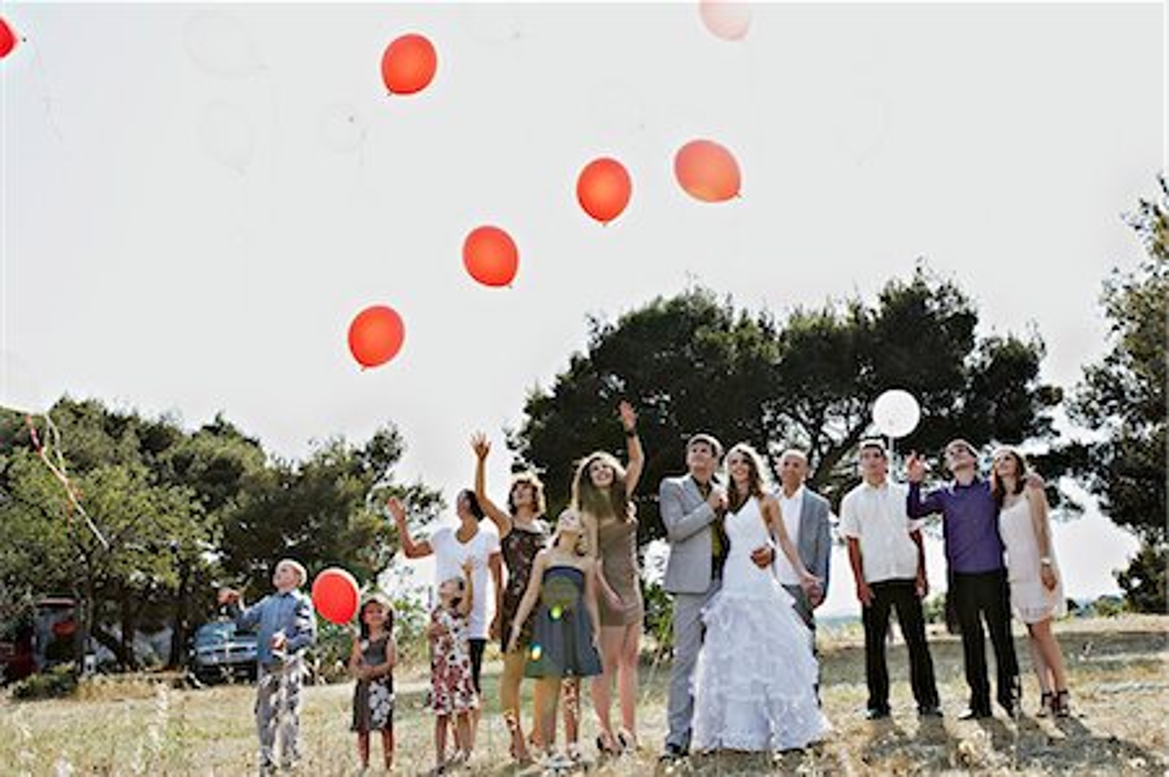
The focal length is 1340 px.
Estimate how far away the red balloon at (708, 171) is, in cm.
629.7
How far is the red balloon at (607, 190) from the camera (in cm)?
646.1
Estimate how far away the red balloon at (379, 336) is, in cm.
668.0
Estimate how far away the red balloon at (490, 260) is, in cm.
664.5
